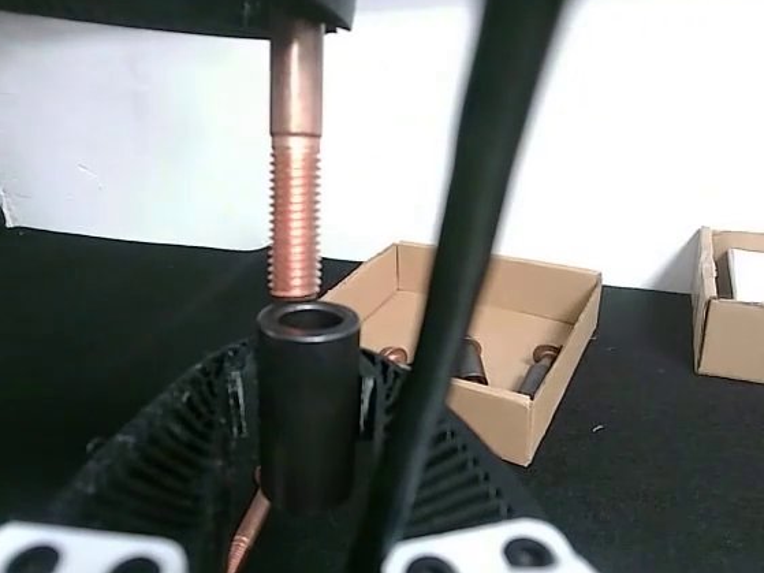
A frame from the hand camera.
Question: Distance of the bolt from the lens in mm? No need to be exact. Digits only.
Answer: 114

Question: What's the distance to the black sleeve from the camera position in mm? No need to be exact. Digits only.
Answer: 114

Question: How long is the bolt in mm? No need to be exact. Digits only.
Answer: 50

